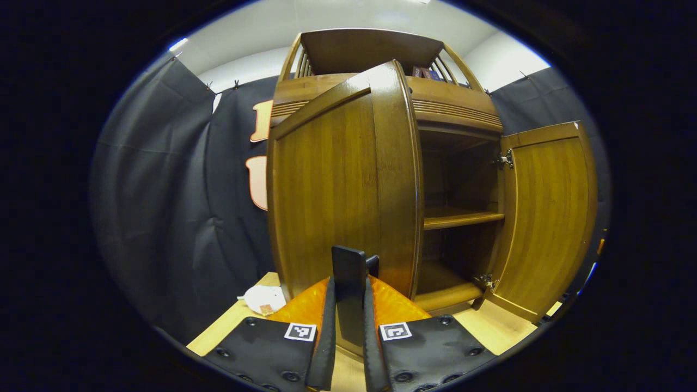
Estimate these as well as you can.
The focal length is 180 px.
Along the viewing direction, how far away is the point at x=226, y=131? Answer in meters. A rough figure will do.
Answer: 0.78 meters
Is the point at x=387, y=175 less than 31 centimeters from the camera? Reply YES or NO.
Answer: YES
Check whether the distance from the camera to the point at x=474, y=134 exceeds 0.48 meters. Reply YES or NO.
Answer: NO
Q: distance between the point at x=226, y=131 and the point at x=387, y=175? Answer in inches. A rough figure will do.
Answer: 42 inches
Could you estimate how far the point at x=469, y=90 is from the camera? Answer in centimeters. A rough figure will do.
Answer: 28 centimeters
